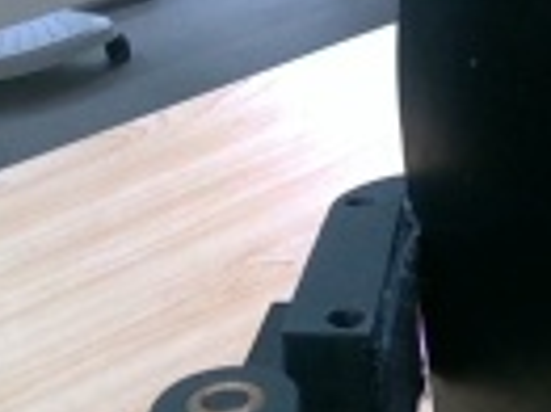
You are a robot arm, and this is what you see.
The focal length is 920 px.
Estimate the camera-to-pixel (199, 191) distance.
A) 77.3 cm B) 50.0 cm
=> B) 50.0 cm
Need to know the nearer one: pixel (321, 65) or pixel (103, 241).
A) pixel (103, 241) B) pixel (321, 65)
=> A) pixel (103, 241)
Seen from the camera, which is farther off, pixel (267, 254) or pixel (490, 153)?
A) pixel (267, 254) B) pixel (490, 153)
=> A) pixel (267, 254)
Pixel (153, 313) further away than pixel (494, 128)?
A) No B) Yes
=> B) Yes
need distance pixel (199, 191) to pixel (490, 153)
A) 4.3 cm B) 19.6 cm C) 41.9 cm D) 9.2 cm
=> C) 41.9 cm
